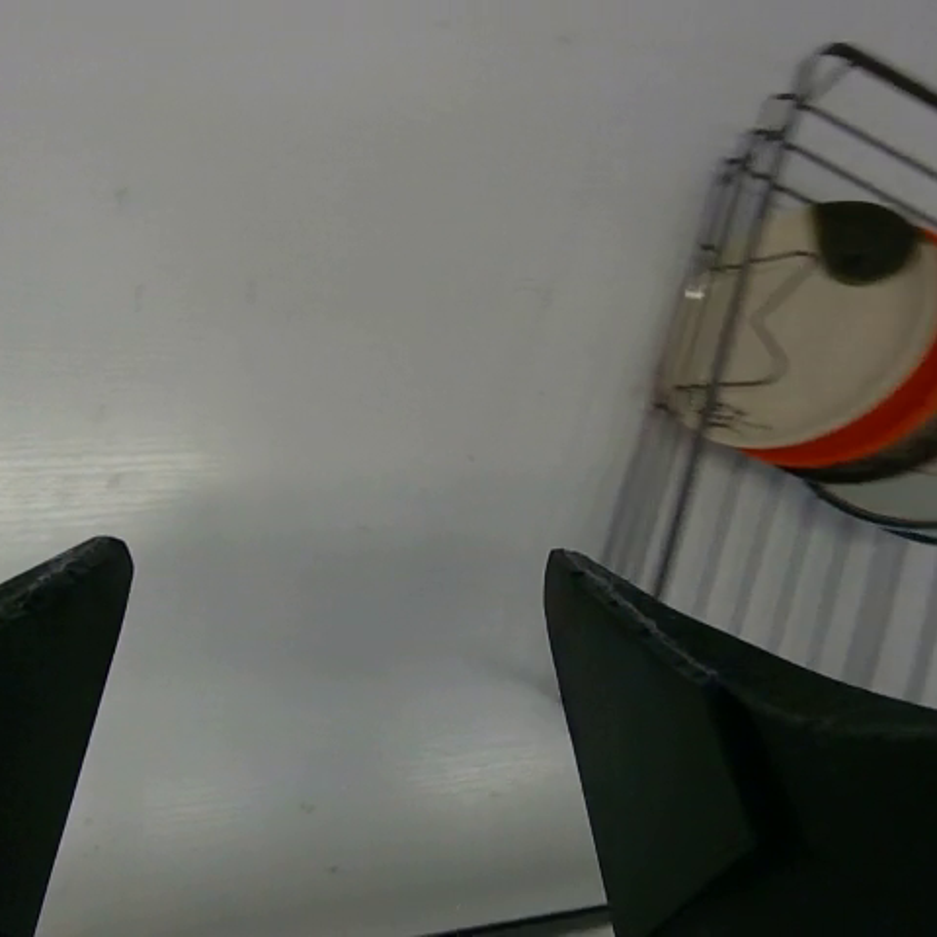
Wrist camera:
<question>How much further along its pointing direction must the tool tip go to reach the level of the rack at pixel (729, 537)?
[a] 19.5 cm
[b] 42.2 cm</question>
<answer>[a]</answer>
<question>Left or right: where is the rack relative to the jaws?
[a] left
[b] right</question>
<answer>[b]</answer>
